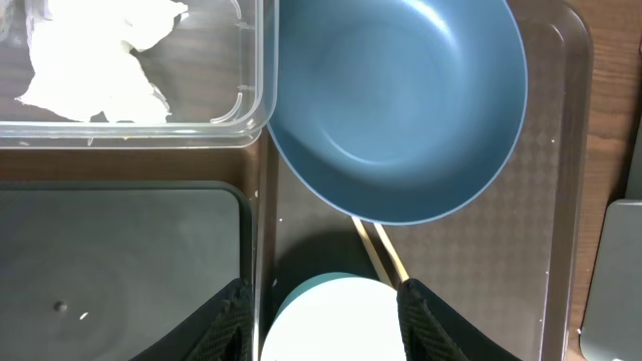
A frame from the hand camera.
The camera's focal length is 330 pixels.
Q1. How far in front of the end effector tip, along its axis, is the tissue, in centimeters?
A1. 13.5 cm.

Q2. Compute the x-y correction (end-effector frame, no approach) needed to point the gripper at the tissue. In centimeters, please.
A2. Left by 14.4 cm, up by 4.0 cm.

